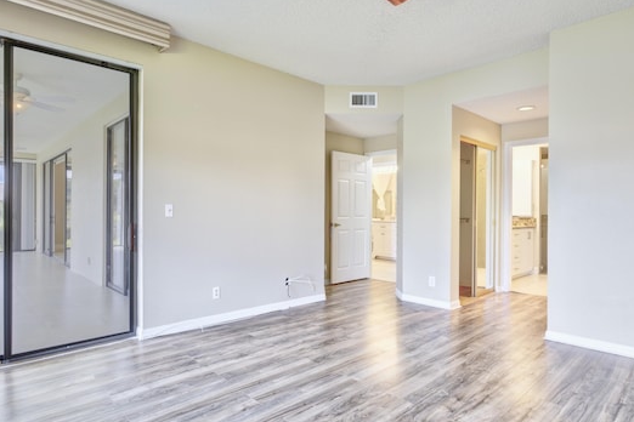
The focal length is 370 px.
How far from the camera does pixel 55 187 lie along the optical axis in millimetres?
3321

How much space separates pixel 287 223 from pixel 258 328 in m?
1.33

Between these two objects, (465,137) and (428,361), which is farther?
(465,137)

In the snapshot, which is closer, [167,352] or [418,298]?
[167,352]

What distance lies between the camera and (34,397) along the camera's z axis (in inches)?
87.8

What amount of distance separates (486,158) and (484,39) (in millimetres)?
2342

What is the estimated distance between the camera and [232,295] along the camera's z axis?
3.96m

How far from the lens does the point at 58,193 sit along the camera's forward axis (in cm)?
336

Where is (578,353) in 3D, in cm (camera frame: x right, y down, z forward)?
(216, 118, 319)

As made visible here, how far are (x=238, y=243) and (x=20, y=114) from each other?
2202 millimetres

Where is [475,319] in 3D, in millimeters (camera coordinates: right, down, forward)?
(1725, 1191, 4161)

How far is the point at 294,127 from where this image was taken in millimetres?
4574

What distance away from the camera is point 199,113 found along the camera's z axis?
12.0 ft

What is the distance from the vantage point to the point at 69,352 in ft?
9.60

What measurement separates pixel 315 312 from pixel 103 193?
2.60 meters

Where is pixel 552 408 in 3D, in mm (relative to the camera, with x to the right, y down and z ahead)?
(1397, 1179, 2286)

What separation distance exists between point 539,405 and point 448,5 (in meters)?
2.89

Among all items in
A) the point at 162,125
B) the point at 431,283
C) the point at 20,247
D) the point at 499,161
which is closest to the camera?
the point at 20,247

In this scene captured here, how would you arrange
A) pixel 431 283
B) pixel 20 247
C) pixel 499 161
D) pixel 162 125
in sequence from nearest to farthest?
pixel 20 247, pixel 162 125, pixel 431 283, pixel 499 161

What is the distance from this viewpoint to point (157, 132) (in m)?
3.36

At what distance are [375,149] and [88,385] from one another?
517cm

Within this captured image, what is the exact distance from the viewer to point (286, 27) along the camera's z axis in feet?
10.9

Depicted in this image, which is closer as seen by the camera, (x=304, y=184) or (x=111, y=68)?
(x=111, y=68)
